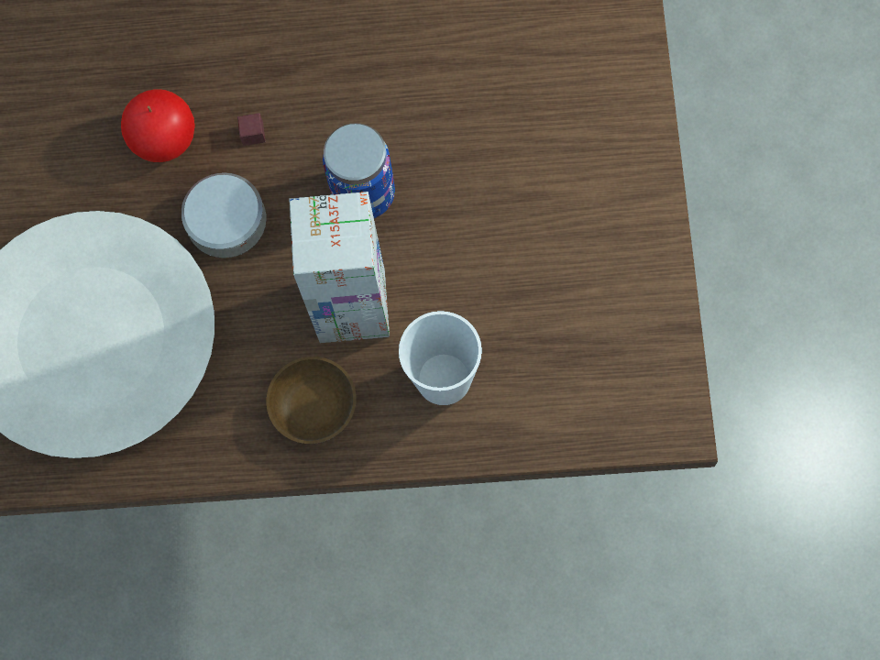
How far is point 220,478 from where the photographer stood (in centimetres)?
152.6

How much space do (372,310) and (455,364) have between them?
121mm

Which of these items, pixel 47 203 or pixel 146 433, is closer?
pixel 146 433

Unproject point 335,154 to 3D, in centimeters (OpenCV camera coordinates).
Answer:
(-10.4, -17.4, 150.7)

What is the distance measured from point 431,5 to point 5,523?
121.6 cm

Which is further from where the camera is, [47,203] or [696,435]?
[47,203]

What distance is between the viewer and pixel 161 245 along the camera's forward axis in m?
1.583

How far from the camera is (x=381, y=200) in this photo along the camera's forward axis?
1566 mm

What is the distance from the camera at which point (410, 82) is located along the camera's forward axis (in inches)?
64.93

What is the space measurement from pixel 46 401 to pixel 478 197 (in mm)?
493

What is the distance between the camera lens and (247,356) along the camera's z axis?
156.3 cm

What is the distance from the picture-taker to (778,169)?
256.0 centimetres

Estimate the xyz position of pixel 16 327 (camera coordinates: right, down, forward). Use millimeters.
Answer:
(-439, -2, 1576)

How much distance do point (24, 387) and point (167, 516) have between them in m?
0.899

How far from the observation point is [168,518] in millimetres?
2421

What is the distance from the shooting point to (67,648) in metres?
2.365

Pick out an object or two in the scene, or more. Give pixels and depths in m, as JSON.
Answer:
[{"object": "bowl", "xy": [311, 400], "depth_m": 1.542}, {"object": "cup", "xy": [440, 356], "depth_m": 1.551}]
